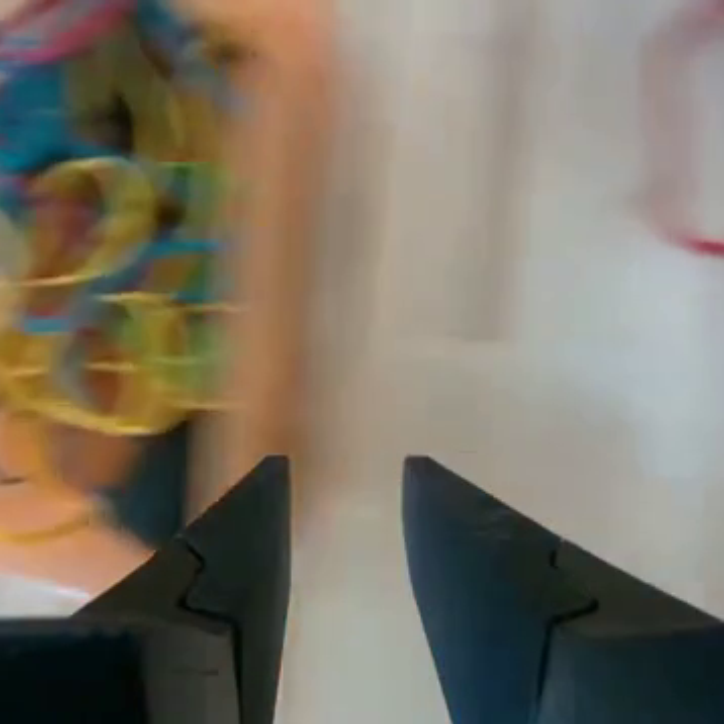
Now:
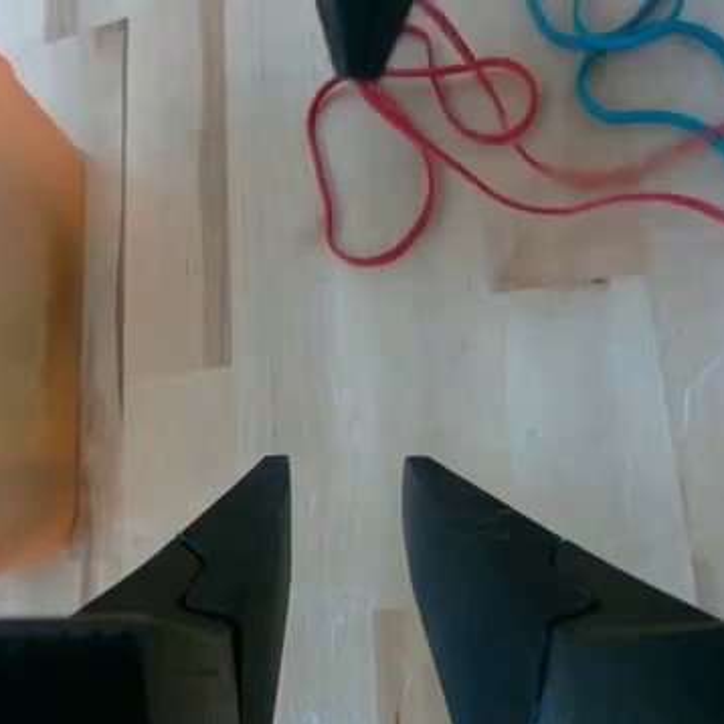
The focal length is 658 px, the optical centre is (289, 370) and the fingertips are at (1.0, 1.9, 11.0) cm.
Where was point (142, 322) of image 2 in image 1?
[393, 267]
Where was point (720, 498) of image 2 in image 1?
out of view
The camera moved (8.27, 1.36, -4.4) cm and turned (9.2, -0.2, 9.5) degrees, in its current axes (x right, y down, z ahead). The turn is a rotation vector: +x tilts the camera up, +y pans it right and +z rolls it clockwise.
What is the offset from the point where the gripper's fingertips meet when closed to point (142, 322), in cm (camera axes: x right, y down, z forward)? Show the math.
In image 1: (393, 267)
Lens distortion: small
With the camera's turn undone = (393, 267) rotated by (-9.2, 0.2, -9.5) degrees = (384, 357)
Parallax in x = 384 - 142 = 242 px
Pixels from centre = 384 - 289 = 95 px
Depth = (focal length × move right - pixels from centre × move ahead) / parallax = (658 × 8.27 - 95 × (-4.4)) / 242 = (5441.66 - (-418)) / 242 = 5859.66 / 242 = 24.2 cm
Right of the camera = (x - centre x) × depth / focal length = (142 - 289) × 24.2 / 658 = -5.4 cm
Down from the camera = (y - centre y) × depth / focal length = (322 - 370) × 24.2 / 658 = -1.8 cm
Offset = (right, down, depth) - fingertips = (-5.4, -1.8, 24.2) - (1.0, 1.9, 11.0) = (-6.4, -3.7, 13.2) cm
Would the fingertips close on that exact spot? no
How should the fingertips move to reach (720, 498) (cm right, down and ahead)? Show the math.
In image 1: out of view, so can't triangulate
Estimated depth ≈ 17.2 cm
Right of the camera = (x - centre x) × depth / focal length = (720 - 289) × 17.2 / 658 = 11.3 cm
Down from the camera = (y - centre y) × depth / focal length = (498 - 370) × 17.2 / 658 = 3.3 cm
Offset = (right, down, depth) - fingertips = (11.3, 3.3, 17.2) - (1.0, 1.9, 11.0) = (10.3, 1.4, 6.2) cm
Would the fingertips close on that exact spot? no
